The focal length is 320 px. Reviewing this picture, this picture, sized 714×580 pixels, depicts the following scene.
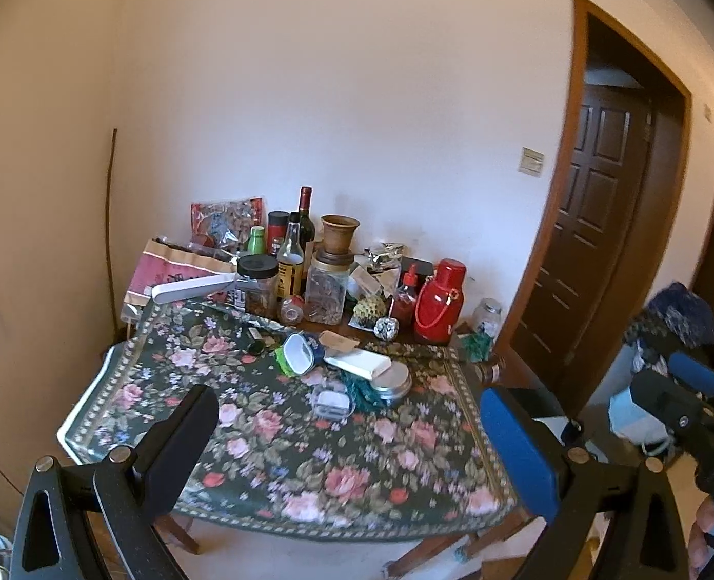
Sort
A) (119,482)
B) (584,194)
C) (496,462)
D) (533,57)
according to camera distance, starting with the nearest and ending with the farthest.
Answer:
(119,482)
(496,462)
(533,57)
(584,194)

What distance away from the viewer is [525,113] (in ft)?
2.559

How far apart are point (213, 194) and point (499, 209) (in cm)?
91.7

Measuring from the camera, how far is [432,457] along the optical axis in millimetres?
439

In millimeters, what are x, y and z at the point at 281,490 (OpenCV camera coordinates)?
(-100, 269, 352)

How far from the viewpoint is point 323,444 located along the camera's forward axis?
1.436 feet

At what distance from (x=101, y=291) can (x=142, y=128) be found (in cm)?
59.8

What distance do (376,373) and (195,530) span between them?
924mm

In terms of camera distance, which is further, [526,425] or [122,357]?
[122,357]

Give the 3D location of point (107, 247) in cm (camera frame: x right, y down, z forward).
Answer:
(-91.4, -16.2, 88.3)

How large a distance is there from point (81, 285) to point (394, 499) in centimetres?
110.5

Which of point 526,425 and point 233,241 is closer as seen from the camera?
point 526,425

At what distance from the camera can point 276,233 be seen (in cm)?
80.3

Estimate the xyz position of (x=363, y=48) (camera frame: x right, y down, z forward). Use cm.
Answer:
(2.5, -68.9, 70.7)

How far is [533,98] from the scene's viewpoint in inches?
29.64

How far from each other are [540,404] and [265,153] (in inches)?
75.78

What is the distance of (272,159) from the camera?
85.4 centimetres

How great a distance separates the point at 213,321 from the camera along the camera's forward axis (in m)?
0.614

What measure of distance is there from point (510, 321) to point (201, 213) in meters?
1.172

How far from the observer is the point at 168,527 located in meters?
0.533

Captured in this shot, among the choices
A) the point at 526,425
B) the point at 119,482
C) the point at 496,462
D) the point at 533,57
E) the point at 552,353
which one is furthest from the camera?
the point at 552,353

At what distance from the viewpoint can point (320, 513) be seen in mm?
334

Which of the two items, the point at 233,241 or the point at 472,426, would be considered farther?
the point at 233,241
